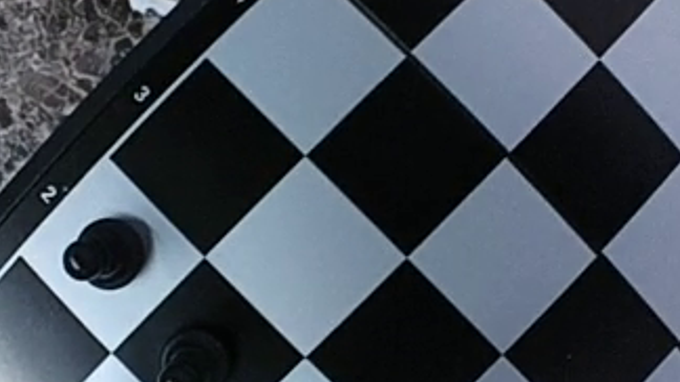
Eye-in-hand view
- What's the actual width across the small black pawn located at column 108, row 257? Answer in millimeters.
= 15
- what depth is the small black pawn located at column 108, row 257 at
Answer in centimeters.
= 14.5
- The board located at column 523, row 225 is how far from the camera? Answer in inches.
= 6.2
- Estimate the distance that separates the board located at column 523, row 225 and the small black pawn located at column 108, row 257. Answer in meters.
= 0.091
